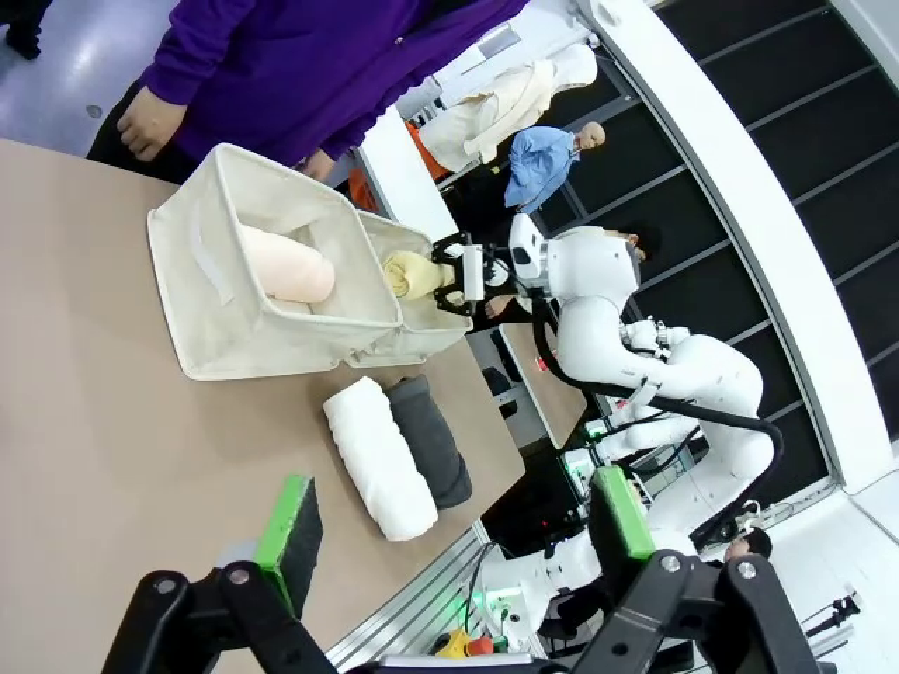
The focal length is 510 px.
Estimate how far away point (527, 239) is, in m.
0.696
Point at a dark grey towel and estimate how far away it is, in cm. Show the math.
Location: (419, 420)
Edge pixels: (402, 381), (458, 503)
Size in pixels = √((458 − 402)² + (503 − 381)²) = 134 px
Physical size ≈ 20.3 cm
Distance from the camera = focal length × physical size ÷ size in pixels = 510 × 20.3 ÷ 134 = 77.3 cm
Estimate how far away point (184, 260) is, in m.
0.489
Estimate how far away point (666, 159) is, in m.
4.001
